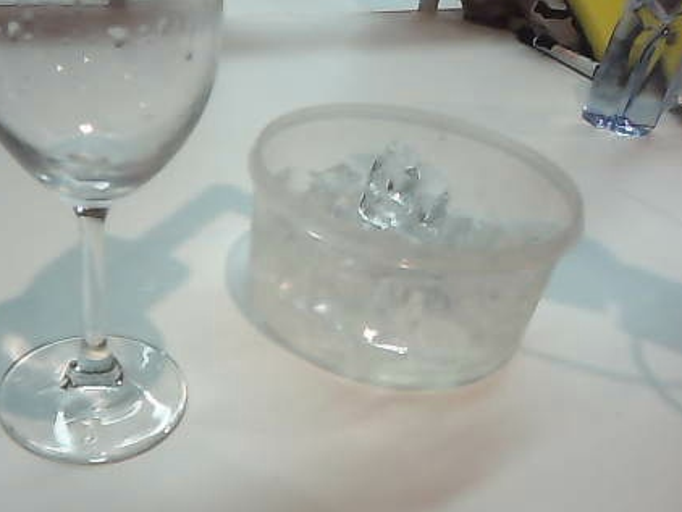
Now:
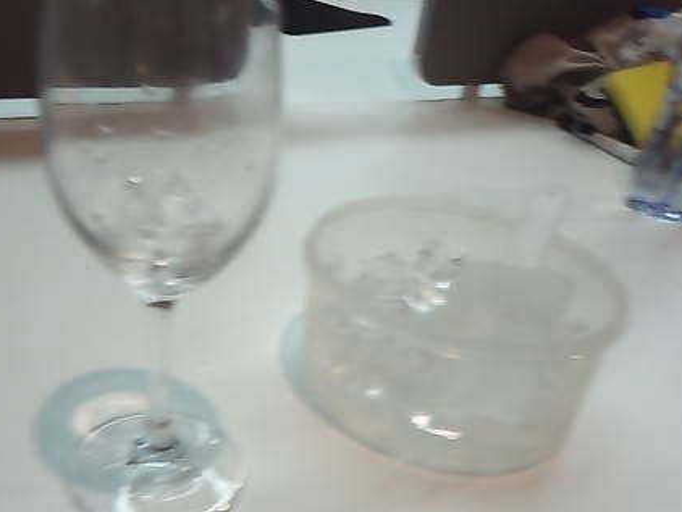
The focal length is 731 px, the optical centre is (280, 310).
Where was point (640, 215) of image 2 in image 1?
[597, 129]
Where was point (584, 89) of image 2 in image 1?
[545, 0]
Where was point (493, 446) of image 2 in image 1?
[445, 360]
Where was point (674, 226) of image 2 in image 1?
[630, 140]
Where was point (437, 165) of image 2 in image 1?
[393, 78]
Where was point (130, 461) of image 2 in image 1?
[66, 385]
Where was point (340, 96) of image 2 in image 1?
[292, 6]
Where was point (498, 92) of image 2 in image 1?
[458, 4]
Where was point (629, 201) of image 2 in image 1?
[587, 114]
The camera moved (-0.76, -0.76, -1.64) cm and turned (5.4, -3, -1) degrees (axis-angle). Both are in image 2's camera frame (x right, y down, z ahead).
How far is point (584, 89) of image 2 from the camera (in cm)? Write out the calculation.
In image 1: (545, 0)
Lens distortion: small
With the camera's turn undone = (545, 0) rotated by (-5.4, 3, 1) degrees = (584, 78)
Shift in y = 78 - 89 = -11 px
Pixels from centre = 78 - 310 = -232 px
Depth = (focal length × move down - pixels from centre × move ahead) / shift = (731 × (-0.76) - (-232) × (-1.64)) / (-11) = (-555.56 - 380.48) / (-11) = -936.04 / (-11) = 85.1 cm
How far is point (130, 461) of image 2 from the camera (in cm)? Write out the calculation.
In image 1: (66, 385)
Lens distortion: small
With the camera's turn undone = (66, 385) rotated by (-5.4, 3, 1) degrees = (102, 451)
Shift in x = 102 - 130 = -28 px
Pixels from centre = 102 - 280 = -178 px
Depth = (focal length × move right - pixels from centre × move ahead) / shift = (731 × (-0.76) - (-178) × (-1.64)) / (-28) = (-555.56 - 291.92) / (-28) = -847.48 / (-28) = 30.3 cm
